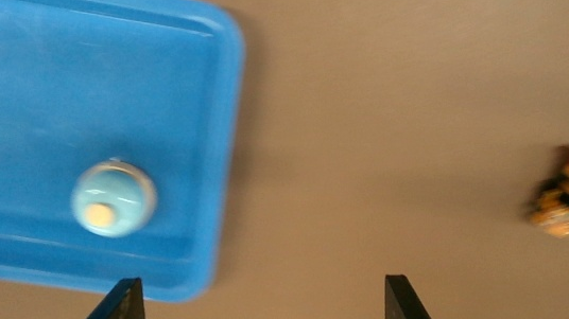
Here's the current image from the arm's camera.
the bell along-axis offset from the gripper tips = 6 inches
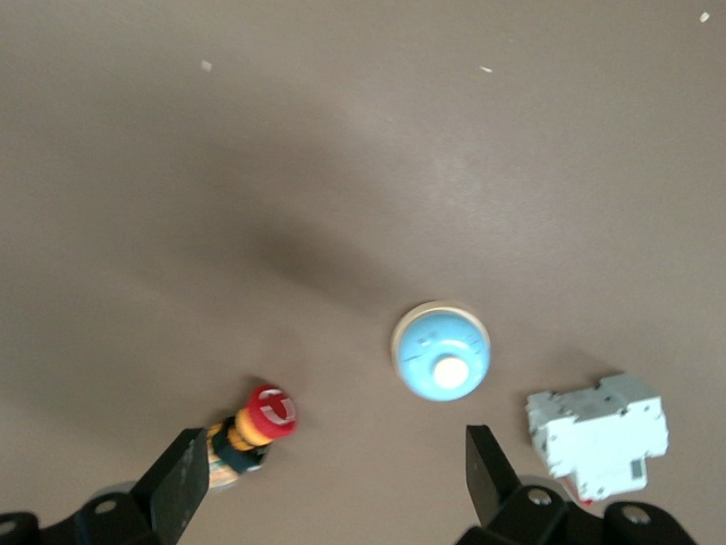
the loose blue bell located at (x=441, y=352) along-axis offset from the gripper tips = 4 inches
